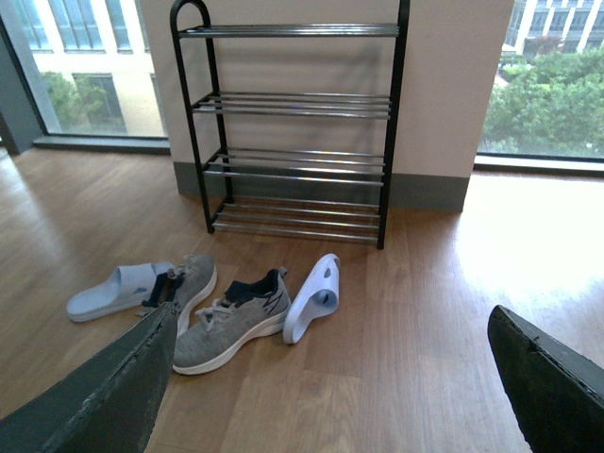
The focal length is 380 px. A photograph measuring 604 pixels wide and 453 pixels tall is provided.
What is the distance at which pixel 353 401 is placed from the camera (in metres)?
0.650

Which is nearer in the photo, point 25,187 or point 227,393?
point 227,393

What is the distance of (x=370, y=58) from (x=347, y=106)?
5.24 inches

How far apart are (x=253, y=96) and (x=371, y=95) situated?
326mm

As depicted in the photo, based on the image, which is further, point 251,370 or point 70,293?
point 70,293

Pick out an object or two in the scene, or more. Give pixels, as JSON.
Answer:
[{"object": "wall", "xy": [282, 65]}]

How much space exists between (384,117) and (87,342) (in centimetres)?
79.9

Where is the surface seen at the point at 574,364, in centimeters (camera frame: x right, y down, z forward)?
(5.4, 2.7, 7.4)

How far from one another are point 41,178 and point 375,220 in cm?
126.4

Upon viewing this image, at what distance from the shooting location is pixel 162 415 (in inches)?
25.13

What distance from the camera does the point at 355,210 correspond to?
119.4 centimetres

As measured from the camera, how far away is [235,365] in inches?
27.99

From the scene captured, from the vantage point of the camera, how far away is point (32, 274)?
949mm

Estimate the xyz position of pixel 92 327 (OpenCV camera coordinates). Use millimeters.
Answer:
(-450, 206, 798)

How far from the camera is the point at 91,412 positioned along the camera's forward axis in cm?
6.4

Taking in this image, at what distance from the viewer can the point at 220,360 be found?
709mm

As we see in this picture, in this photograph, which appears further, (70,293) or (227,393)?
(70,293)

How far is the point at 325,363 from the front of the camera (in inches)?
28.06
